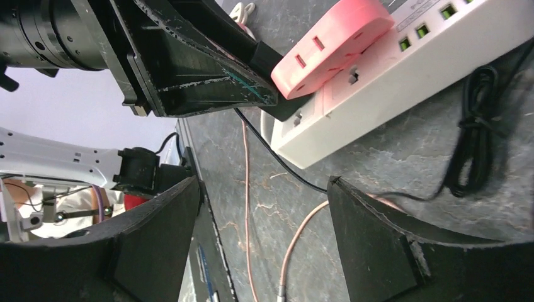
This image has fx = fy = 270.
Query: Is the pink adapter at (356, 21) within a radius of 0.04 m around the gripper fingertips?
Result: No.
Query: After going 0.077 m forward, am I still short of the white socket strip?
Result: No.
Query: Where does the white socket strip sit laterally compared with the fingertips? (in metres) Use a full sentence.
Result: The side offset from the fingertips to the white socket strip works out to 0.098 m right.
